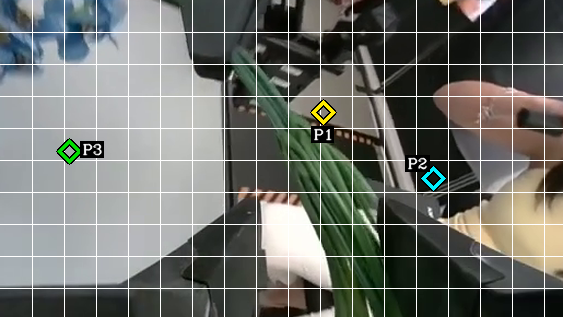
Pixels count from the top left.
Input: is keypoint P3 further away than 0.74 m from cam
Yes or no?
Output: no
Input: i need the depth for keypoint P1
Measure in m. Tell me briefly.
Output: Depth: 2.077 m.
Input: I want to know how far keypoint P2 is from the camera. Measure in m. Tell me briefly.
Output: Depth: 1.998 m.
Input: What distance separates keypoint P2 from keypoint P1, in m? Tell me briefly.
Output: Roughly 0.737 m.
